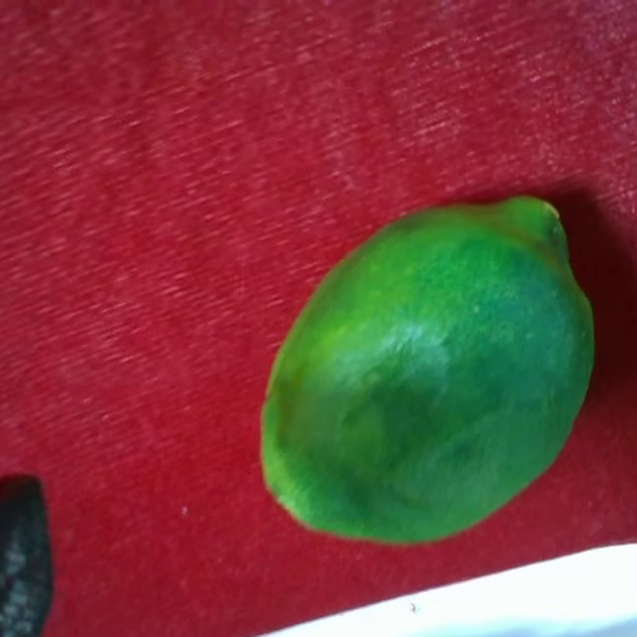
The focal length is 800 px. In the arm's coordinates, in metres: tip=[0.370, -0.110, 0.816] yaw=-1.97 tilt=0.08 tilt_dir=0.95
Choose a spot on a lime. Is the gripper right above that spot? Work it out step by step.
Lime: pixel (430, 372)
Spot straight below the gripper: (368, 411)
Error right in the image ≈ 0.011 m
Error up in the image ≈ 0.008 m
Image right, in the arm's axes = (cos(yaw), sin(yaw)) = (cos(-1.97), sin(-1.97)) = (-0.389, -0.921)
Image up, in the arm's axes = (-sin(yaw), cos(yaw)) = (0.921, -0.389)
Move = error right * image right + error up * image up = 0.011 * (-0.389, -0.921) + 0.008 * (0.921, -0.389) = (0.003, -0.013) m
Target = tip + move = (0.370, -0.110) + (0.003, -0.013) = (0.373, -0.123) m
Length of the move = sqrt(0.003^2 + (-0.013)^2) = 0.013 m
Lined up (within 0.02 m)? 0.013 < 0.02, so yes
